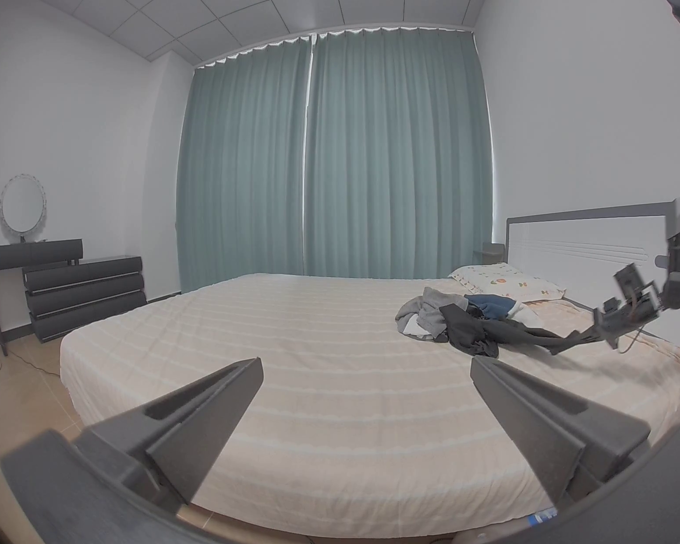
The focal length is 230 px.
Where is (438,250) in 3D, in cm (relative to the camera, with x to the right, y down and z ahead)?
(84.6, -18.0, 184.2)

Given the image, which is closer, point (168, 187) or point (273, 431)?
point (273, 431)

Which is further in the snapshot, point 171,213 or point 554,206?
point 171,213

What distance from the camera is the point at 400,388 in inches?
18.26

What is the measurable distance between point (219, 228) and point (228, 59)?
82.25 inches

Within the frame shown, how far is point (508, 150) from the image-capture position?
4.228ft

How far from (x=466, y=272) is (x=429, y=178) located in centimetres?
90.6

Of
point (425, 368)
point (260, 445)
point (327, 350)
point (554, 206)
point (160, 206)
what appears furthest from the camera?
point (160, 206)

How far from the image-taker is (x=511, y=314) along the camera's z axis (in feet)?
2.086

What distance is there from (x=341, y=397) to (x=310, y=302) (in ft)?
2.242

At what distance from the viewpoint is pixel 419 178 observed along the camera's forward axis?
175.9cm

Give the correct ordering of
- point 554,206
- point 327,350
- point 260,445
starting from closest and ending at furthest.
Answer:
point 260,445
point 327,350
point 554,206

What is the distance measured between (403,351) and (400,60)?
2.454m

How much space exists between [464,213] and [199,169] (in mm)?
2776

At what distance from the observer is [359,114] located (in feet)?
5.763

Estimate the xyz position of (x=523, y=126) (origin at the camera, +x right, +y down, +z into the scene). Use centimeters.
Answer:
(120.9, -95.4, 103.0)

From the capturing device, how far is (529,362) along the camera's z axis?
46.2 centimetres

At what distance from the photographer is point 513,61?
91.6cm

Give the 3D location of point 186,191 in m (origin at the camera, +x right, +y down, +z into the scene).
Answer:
(-1.771, -0.878, 2.253)

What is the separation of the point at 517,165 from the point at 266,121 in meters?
2.259

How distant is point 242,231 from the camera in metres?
2.175

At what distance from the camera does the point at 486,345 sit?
1.848 ft
